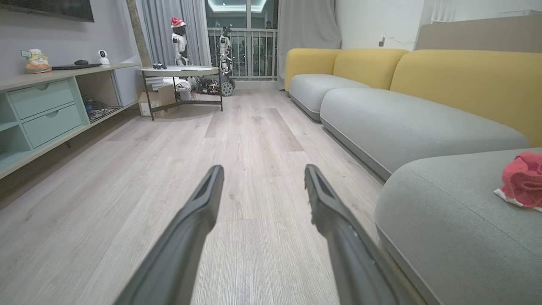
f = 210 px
### So how far away from us is the spot at x=151, y=50 in this picture?
About 2947 mm.

### So how far away from us is the spot at x=160, y=189 in this picture?
About 1021 mm.

### So how far away from us is the spot at x=116, y=90 in this picture?
About 1675 mm.

### So how far away from us is the spot at x=485, y=80 in this picture?
About 1036 mm.

